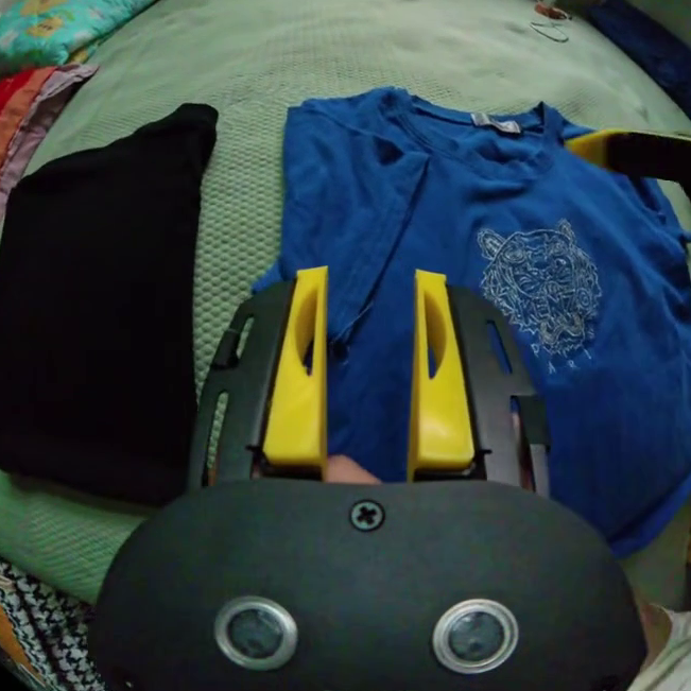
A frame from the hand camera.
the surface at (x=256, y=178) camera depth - 21.4 cm
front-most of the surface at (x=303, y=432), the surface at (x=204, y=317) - The surface at (x=303, y=432)
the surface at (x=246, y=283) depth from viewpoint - 20.0 cm
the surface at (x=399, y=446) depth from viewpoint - 18.8 cm
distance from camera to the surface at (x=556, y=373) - 19.7 cm
